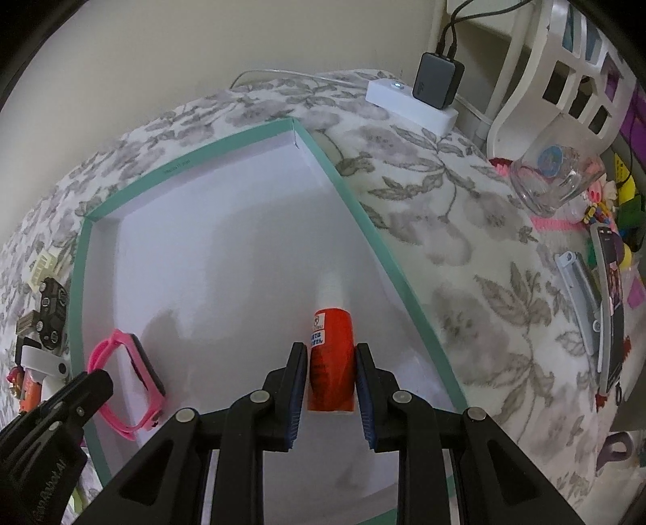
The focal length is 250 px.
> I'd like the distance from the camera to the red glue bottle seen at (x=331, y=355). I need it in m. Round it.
0.11
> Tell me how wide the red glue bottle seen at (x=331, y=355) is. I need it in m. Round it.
0.02
